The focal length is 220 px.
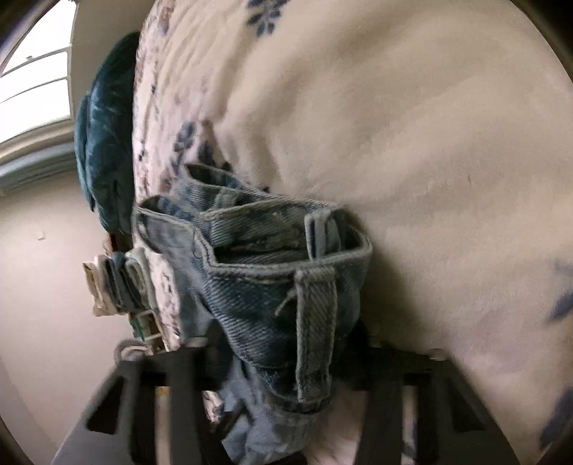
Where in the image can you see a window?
[32,78]

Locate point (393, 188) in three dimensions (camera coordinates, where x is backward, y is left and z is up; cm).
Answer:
(-7.4, -4.0, 2.0)

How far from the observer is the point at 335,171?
0.091 meters

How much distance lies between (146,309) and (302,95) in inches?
33.91

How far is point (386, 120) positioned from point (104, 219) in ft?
3.500

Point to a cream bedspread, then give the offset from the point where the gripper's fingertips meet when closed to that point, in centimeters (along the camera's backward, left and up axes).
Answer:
(411, 143), offset (6.6, -4.3, 7.1)

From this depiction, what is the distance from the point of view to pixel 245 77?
0.117 meters

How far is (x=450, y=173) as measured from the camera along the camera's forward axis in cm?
5.5

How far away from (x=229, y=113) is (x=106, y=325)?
8.548 feet

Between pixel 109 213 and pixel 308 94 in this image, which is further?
pixel 109 213

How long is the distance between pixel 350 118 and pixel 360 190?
3.1 cm

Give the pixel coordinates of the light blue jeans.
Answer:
(271, 250)

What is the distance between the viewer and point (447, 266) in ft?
0.209

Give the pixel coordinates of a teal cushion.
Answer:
[103, 136]

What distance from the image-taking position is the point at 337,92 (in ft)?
0.256

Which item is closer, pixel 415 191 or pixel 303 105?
pixel 415 191

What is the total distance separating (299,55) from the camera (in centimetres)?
8.4

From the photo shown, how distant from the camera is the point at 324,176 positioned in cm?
9.6

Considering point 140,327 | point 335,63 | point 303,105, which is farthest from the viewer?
point 140,327

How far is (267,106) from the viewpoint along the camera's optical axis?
11.0 centimetres

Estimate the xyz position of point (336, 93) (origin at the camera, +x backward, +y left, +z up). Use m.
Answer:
(-0.079, -0.022, 0.065)
